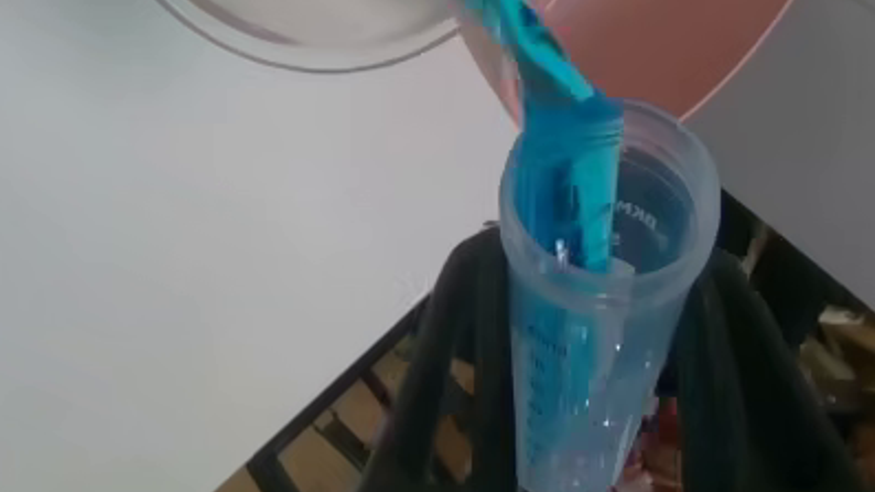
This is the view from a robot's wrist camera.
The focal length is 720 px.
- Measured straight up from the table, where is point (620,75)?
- 1.9 inches
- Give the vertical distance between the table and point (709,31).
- 2.3 inches
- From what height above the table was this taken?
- 7.6 inches
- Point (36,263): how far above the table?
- 0.0 inches
